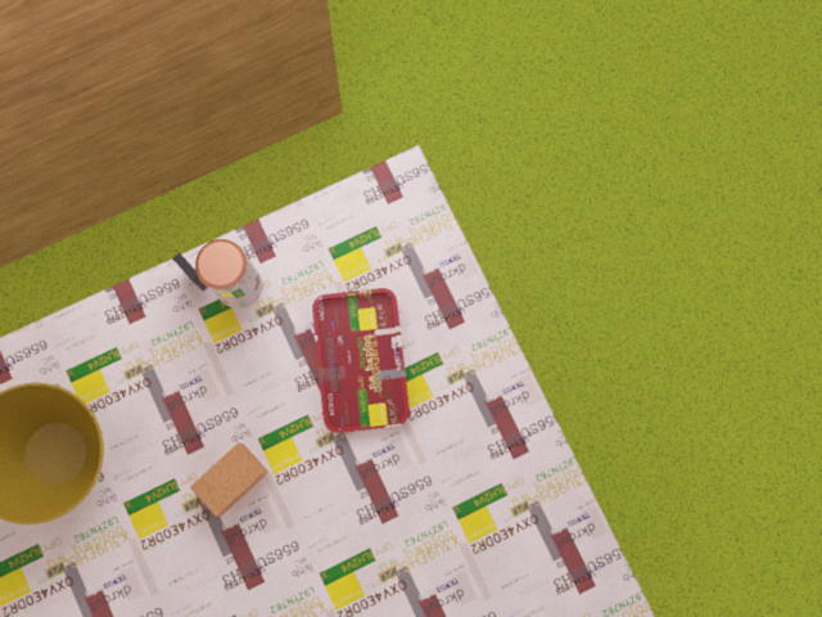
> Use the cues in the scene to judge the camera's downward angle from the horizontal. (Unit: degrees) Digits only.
81
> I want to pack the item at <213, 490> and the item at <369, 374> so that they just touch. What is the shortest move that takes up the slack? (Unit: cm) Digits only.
8.1
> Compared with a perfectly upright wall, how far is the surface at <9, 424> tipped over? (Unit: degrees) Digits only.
30
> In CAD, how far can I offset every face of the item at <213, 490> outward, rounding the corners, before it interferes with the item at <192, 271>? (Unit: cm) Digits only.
18.0
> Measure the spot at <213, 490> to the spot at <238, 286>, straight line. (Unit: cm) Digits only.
22.5
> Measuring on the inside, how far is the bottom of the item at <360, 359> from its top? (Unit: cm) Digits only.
0.9
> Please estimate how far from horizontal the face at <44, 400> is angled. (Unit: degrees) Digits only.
63
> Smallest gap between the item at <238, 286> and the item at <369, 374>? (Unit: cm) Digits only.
6.1
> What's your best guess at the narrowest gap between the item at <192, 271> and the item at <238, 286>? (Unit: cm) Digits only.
0.8
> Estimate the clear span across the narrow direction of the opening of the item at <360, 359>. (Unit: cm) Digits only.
8.6
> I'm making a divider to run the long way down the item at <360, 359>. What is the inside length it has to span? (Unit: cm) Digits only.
14.7
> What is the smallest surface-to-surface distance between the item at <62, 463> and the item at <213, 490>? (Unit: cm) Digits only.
9.3
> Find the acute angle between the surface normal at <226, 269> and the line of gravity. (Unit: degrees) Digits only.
0
